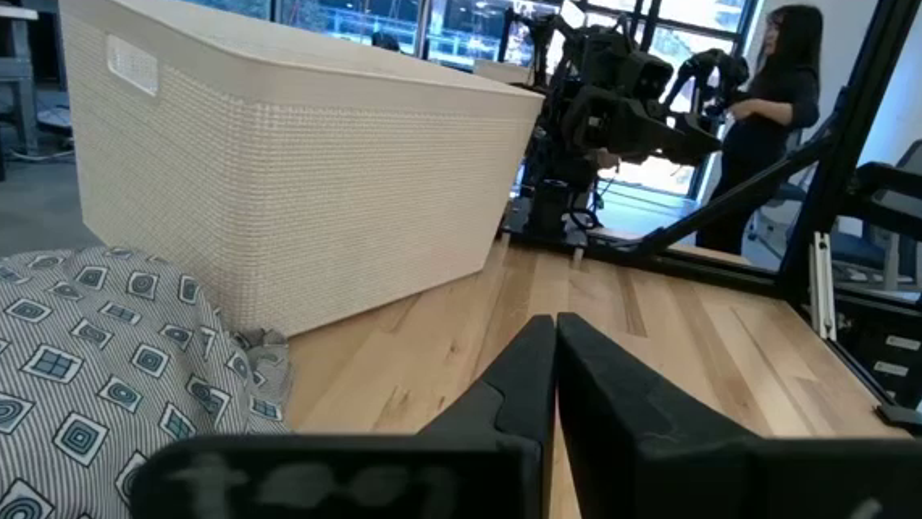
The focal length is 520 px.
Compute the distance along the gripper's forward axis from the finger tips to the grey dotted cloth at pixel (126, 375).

10.7 centimeters.

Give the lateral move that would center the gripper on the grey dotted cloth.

18.9 centimeters left.

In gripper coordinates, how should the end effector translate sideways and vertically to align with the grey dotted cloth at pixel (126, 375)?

18.9 centimeters left and 8.2 centimeters down.

